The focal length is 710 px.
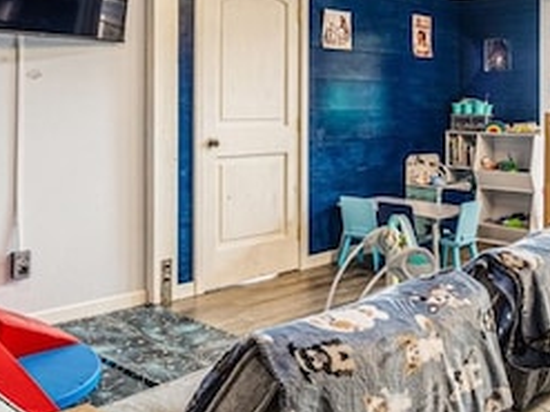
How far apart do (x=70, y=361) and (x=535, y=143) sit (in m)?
4.37

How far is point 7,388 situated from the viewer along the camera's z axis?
228 centimetres

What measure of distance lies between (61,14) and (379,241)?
1847 millimetres

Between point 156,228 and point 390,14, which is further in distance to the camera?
point 390,14

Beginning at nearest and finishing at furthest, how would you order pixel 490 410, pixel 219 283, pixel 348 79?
pixel 490 410, pixel 219 283, pixel 348 79

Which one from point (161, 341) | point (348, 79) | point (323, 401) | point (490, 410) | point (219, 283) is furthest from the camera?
point (348, 79)

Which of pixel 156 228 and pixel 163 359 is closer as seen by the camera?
pixel 163 359

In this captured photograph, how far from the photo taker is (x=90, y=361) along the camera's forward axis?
2.84 meters

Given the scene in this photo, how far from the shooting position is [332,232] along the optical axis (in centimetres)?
550

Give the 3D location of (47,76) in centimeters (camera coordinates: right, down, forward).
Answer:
(-118, -67, 352)

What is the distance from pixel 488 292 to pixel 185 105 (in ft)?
9.01

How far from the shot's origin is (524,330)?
1899 mm

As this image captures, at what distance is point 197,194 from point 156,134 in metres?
0.52

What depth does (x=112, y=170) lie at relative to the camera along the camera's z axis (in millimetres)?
3901

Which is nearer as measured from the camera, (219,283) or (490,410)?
(490,410)

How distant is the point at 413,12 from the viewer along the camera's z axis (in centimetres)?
613

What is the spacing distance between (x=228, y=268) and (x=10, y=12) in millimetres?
2234

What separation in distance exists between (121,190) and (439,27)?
148 inches

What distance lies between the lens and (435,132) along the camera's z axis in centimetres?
662

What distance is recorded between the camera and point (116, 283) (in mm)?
4009

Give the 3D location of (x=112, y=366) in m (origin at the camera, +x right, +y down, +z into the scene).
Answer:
(-0.74, 0.72, 3.19)

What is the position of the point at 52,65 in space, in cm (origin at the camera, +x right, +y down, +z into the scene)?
(-116, -73, 353)

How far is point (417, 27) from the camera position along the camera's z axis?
619 cm
